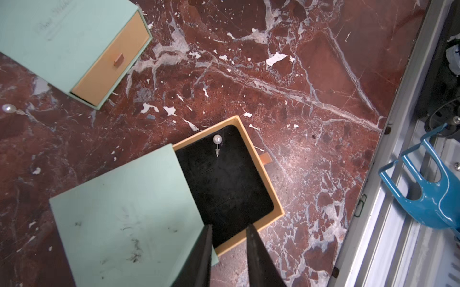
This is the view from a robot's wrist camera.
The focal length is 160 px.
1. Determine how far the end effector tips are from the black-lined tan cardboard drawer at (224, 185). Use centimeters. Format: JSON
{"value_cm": 4.9}
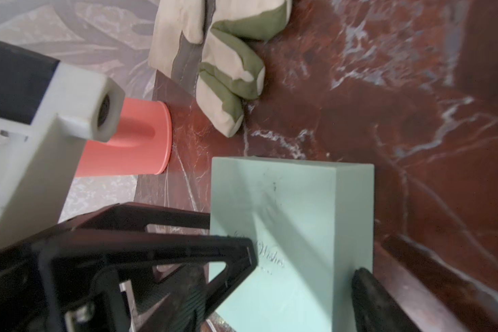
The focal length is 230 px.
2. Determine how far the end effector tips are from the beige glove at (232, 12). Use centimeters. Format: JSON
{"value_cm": 17.4}
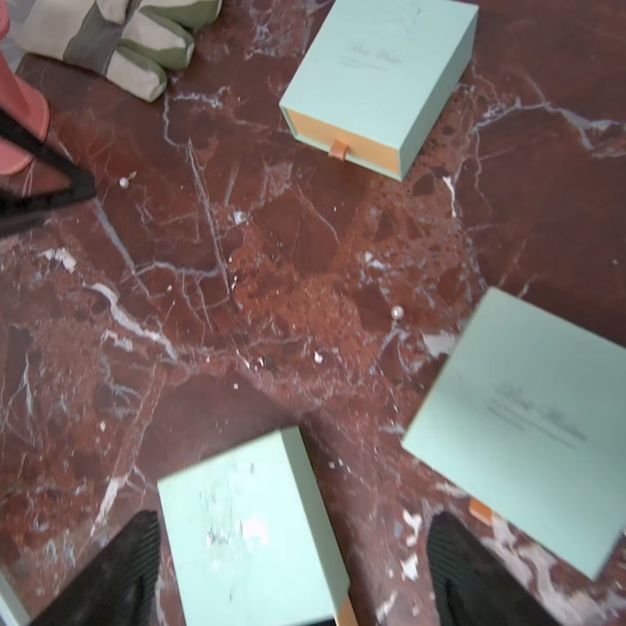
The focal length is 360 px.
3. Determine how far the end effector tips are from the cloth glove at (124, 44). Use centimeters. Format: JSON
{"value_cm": 42.8}
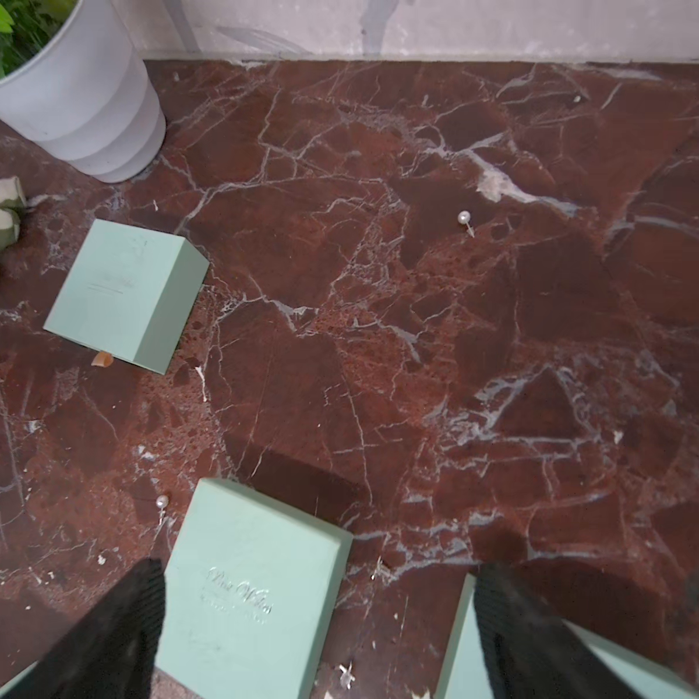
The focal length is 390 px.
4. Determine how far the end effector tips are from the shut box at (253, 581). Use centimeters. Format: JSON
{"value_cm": 13.4}
